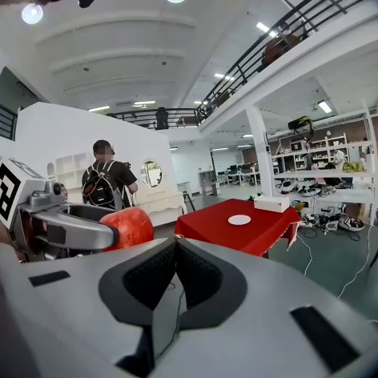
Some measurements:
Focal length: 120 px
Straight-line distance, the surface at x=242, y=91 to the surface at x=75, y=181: 4.06 metres.
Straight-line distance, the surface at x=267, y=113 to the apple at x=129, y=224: 4.86 metres.
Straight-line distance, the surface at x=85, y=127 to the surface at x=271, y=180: 4.18 metres.
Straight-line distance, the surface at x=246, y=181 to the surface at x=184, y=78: 6.56 metres.
